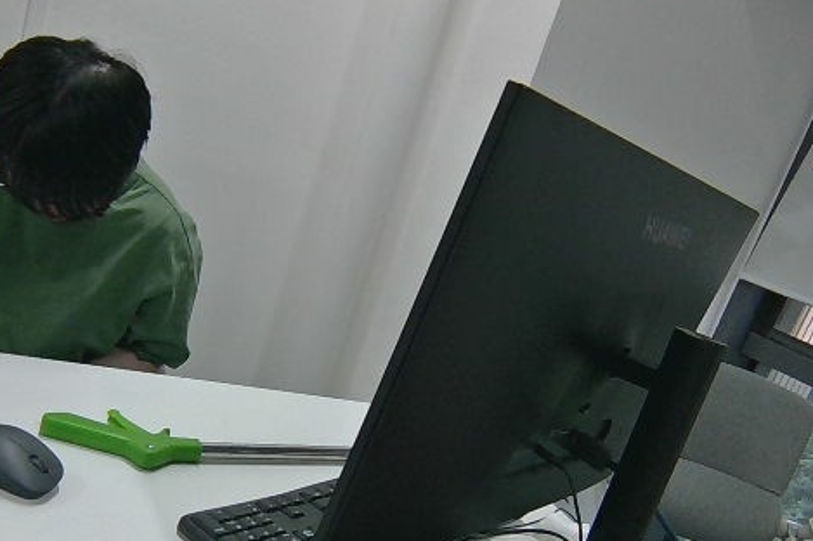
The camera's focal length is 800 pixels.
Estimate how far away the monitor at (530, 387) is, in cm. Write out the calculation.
Actual size ≈ 30.9 cm
Opposite edges: (469, 532), (633, 144)
Size in the image = sqrt((633 - 469)^2 + (532 - 144)^2) = 421 px
Depth = focal length * actual size / size in the image = 800 * 30.9 / 421 = 58.7 cm
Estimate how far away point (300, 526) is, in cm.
79.3
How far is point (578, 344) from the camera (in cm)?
60.1
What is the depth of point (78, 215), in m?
1.049
